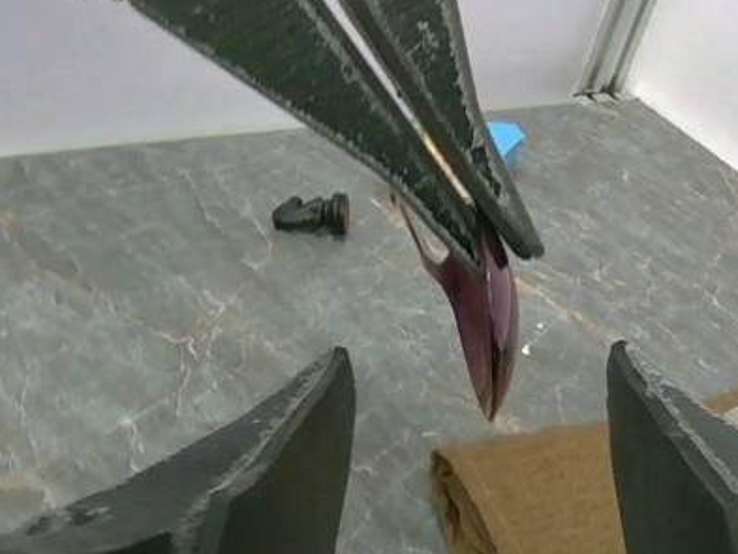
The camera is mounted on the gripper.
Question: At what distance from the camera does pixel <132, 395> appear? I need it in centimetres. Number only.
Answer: 36.4

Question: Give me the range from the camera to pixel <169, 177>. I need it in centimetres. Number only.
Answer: 49.5

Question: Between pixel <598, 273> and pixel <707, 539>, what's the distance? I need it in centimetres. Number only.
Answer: 43.5

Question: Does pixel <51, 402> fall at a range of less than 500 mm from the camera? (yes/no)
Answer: yes

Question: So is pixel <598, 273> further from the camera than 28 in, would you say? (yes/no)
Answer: no

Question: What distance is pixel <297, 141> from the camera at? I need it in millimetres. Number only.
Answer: 550

